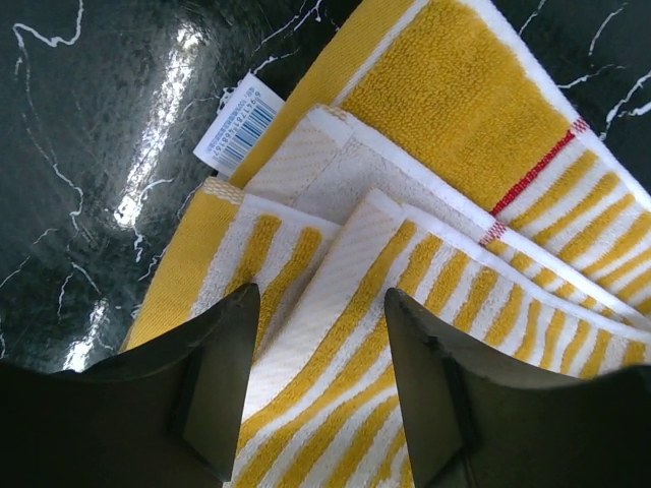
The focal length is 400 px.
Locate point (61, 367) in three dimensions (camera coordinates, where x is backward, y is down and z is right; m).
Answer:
(-0.185, 0.057, -0.125)

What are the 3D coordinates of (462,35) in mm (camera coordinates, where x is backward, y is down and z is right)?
(-129, -70, 44)

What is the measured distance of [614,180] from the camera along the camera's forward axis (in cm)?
16.2

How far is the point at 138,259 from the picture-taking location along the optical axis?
0.530 ft

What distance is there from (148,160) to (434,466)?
0.13 m

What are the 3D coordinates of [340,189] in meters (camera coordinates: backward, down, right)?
(-0.144, -0.021, 0.005)

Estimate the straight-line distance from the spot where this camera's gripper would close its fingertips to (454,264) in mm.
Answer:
55

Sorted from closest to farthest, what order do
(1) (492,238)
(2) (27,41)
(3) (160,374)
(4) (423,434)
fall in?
(3) (160,374)
(4) (423,434)
(2) (27,41)
(1) (492,238)

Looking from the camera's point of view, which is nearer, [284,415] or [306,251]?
[306,251]

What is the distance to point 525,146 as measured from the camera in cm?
14.9

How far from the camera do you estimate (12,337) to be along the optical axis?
6.85 inches

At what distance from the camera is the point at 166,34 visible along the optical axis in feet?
0.41

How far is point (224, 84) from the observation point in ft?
0.44

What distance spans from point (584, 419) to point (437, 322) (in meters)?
0.07

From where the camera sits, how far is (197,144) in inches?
5.53

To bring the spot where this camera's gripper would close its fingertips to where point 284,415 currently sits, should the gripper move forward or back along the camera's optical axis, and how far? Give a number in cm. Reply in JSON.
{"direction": "forward", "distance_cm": 2.4}

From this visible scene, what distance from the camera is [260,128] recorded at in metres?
0.14

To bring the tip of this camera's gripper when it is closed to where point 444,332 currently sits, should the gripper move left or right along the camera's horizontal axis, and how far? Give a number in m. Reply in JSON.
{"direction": "right", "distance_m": 0.031}

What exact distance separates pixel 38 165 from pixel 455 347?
0.493ft

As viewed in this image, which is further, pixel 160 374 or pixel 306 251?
pixel 306 251

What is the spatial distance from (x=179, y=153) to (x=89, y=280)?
0.07 meters

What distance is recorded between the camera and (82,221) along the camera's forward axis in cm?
15.1

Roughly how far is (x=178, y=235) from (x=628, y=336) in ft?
0.69

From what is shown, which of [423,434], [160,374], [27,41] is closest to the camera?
[160,374]

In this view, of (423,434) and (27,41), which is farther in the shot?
(27,41)

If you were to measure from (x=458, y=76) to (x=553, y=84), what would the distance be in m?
0.04

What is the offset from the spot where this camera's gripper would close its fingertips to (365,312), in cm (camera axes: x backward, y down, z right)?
(-0.2, 0.5, 1.7)
